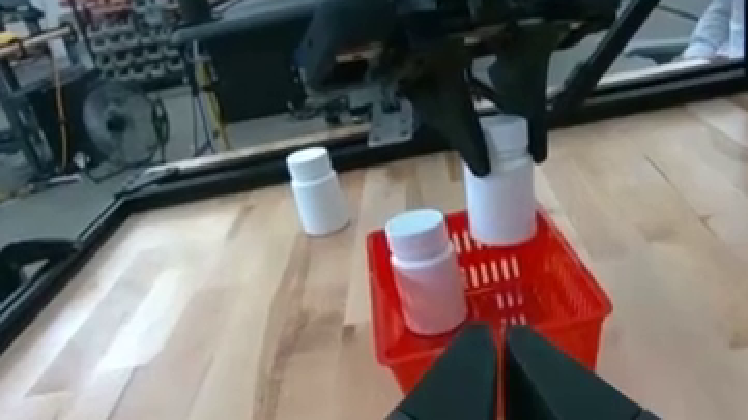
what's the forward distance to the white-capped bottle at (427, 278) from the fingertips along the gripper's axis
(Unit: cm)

~24.3 cm

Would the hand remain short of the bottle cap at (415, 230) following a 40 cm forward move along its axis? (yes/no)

no

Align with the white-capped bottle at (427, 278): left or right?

left

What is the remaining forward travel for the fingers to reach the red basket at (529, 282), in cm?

~28.2 cm

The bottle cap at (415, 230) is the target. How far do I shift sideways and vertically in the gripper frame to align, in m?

left: 0.023 m, then down: 0.067 m

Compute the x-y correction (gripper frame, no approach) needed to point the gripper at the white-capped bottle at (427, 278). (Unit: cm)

left: 1.6 cm, then down: 9.2 cm

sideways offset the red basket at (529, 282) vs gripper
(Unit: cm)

right: 4.6 cm

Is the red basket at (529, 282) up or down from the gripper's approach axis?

down

